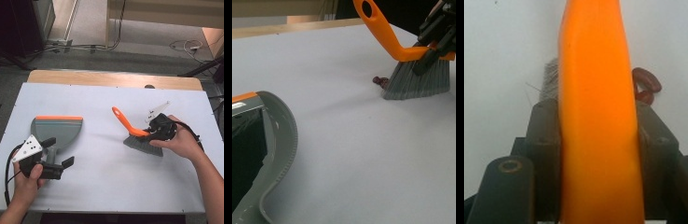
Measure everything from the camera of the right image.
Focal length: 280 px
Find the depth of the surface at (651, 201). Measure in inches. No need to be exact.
Roughly 3 inches.

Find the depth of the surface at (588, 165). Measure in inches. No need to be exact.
Roughly 3 inches.

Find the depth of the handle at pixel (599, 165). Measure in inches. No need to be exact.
Roughly 3 inches.

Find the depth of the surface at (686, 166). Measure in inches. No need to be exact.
Roughly 3 inches.

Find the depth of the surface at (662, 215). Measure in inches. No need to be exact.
Roughly 3 inches.

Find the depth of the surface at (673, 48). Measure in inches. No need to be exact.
Roughly 6 inches.

